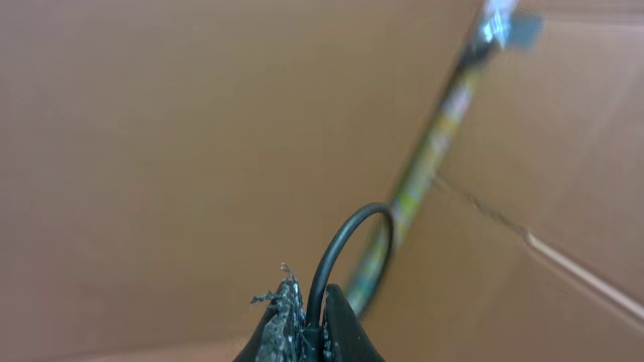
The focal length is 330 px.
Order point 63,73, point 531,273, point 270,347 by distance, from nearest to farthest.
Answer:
point 270,347 → point 63,73 → point 531,273

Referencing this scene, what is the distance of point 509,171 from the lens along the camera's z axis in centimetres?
51.3

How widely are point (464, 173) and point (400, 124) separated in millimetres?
141

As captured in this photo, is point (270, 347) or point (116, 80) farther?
point (116, 80)

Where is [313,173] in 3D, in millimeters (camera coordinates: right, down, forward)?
(-10, -10, 561)

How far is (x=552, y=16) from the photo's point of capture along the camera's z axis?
1.556 feet

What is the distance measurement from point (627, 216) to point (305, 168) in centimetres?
43.6

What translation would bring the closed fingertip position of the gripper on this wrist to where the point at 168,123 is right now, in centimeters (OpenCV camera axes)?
(-19.7, -10.8, 33.0)

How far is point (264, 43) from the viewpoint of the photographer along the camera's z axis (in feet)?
1.401

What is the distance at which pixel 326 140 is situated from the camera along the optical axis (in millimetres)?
538

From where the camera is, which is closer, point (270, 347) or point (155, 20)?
point (270, 347)

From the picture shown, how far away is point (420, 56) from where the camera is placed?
1.766 feet

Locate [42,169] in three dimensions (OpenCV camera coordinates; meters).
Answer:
(-0.334, -0.012, 0.391)

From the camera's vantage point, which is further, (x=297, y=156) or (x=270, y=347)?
(x=297, y=156)

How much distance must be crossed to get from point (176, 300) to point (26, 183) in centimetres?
29.1

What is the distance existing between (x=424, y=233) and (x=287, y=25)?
1.473ft

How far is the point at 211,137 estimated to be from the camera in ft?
1.504

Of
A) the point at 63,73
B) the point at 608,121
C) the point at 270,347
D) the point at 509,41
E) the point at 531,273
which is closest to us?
the point at 270,347

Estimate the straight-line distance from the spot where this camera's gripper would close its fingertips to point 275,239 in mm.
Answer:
515

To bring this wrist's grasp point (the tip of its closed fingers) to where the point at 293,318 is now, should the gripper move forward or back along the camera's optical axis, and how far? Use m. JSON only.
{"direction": "back", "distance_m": 0.024}

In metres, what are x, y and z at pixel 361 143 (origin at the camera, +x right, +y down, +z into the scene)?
(0.074, -0.062, 0.571)

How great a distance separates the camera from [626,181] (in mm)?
403

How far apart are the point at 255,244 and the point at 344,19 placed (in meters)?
0.394

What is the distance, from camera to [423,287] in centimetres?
63.4

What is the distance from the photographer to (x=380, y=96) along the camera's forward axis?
0.541 metres

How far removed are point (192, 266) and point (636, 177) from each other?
2.098ft

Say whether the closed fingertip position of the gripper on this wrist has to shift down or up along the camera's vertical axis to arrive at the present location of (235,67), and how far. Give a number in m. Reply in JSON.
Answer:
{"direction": "up", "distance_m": 0.181}
